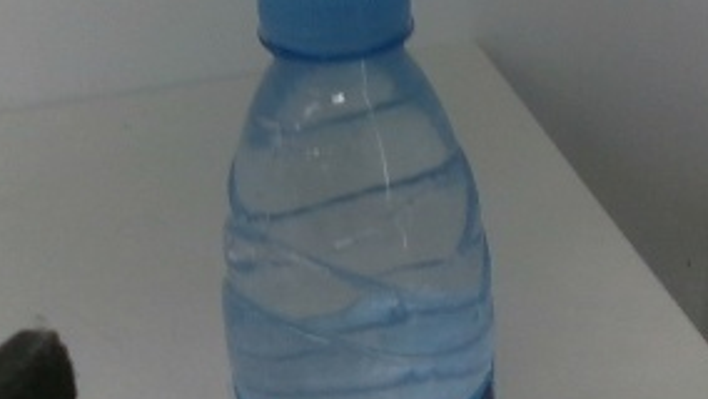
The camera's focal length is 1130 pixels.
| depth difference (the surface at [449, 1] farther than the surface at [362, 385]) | 31.2 cm |
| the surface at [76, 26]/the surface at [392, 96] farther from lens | the surface at [76, 26] |
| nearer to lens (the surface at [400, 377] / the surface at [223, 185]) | the surface at [400, 377] |
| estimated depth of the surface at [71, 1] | 52.2 cm |
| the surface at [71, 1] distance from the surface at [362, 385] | 32.9 cm |
